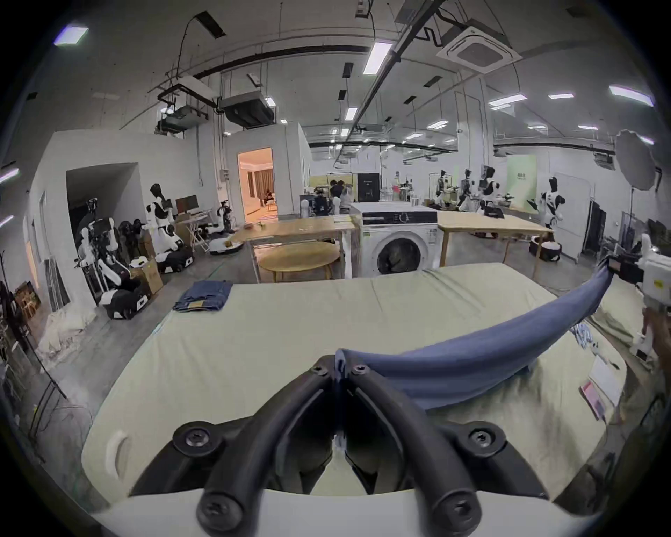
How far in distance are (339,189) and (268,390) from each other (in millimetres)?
5542

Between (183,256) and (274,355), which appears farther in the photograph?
(183,256)

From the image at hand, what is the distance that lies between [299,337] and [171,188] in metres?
5.425

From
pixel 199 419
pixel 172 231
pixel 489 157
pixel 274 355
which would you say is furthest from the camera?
pixel 489 157

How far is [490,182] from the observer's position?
9.998ft

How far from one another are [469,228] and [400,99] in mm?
9016

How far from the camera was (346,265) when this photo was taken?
176.1cm

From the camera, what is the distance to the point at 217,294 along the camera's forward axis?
824 mm

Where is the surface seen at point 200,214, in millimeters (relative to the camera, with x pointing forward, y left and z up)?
(4122, 3369, 1374)

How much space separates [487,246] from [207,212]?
20.656 ft

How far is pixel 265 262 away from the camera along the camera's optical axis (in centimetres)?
167.5

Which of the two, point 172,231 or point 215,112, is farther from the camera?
point 215,112

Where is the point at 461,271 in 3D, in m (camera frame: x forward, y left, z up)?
(0.971, -0.699, -0.015)

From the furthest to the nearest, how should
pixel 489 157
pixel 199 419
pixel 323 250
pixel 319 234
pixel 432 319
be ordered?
pixel 489 157 > pixel 323 250 > pixel 319 234 > pixel 432 319 > pixel 199 419

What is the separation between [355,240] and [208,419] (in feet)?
4.423

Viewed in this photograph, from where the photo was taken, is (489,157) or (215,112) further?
(489,157)

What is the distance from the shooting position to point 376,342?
22.96 inches

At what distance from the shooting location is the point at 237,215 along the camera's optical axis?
5.735m

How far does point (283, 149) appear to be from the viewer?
5143mm

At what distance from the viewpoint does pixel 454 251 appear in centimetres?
296.3

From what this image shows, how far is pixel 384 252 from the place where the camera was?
4.613 feet

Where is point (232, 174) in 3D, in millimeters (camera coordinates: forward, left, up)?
(5217, 3206, 2938)

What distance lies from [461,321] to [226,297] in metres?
0.998
